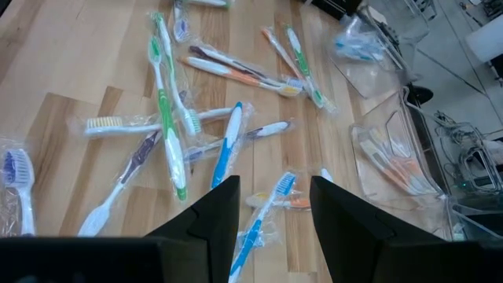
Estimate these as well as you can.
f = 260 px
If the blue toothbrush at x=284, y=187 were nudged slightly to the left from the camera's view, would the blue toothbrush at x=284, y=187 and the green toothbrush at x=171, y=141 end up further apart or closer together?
closer together
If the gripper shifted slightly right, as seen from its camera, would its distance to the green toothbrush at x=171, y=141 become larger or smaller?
larger
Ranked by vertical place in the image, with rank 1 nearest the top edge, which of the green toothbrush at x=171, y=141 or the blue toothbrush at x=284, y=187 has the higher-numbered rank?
the blue toothbrush
